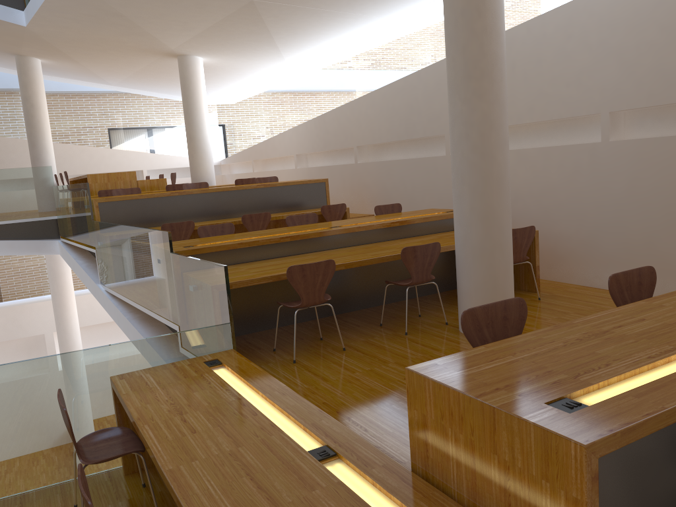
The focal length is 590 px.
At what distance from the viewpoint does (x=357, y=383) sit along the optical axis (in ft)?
12.0

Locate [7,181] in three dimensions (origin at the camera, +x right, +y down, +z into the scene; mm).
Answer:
(-4914, -1065, 8707)

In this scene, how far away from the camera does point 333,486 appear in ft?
6.77

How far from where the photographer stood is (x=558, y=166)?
5838 millimetres

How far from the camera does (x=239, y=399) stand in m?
2.93

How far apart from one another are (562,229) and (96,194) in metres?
7.20

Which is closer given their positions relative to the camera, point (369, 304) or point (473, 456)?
point (473, 456)

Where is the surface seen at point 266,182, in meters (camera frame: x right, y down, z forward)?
(-1.11, -1.10, 9.08)

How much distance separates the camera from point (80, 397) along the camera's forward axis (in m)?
3.45

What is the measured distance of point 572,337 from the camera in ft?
7.51

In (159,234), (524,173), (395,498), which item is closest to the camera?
(395,498)

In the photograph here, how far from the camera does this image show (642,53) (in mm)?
4933

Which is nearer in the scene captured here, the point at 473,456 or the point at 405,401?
the point at 473,456

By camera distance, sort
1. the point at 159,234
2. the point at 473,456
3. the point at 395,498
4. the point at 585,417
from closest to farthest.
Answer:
the point at 585,417, the point at 473,456, the point at 395,498, the point at 159,234

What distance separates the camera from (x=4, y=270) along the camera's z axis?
1291cm

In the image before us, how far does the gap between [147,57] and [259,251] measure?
6.91m

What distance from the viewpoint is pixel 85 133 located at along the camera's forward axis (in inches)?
530

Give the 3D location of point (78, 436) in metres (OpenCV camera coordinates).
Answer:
(-1.53, 1.08, 3.46)

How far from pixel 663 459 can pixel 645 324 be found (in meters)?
0.87

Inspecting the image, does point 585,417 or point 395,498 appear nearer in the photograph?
point 585,417

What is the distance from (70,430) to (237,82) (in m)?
10.6

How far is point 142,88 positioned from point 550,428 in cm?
1367

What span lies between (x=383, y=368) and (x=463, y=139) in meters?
1.73
